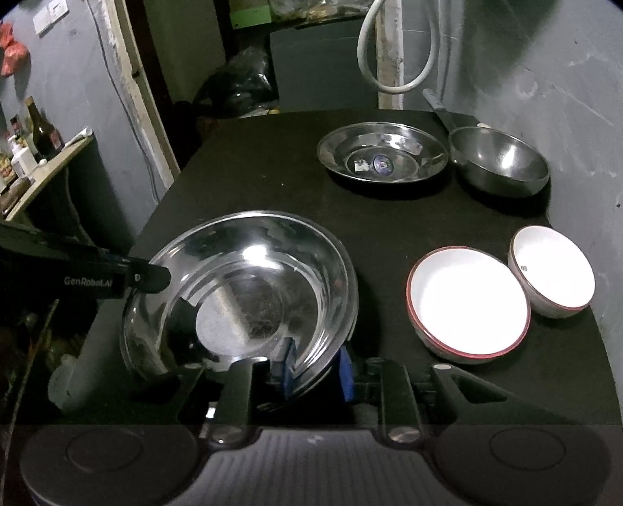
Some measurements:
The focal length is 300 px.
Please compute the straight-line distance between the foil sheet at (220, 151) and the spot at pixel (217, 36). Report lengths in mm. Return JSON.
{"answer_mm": null}
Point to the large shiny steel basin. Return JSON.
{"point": [248, 289]}
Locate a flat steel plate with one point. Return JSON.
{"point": [382, 155]}
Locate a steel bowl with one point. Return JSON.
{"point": [500, 161]}
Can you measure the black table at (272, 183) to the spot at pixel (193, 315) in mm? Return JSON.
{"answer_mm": 204}
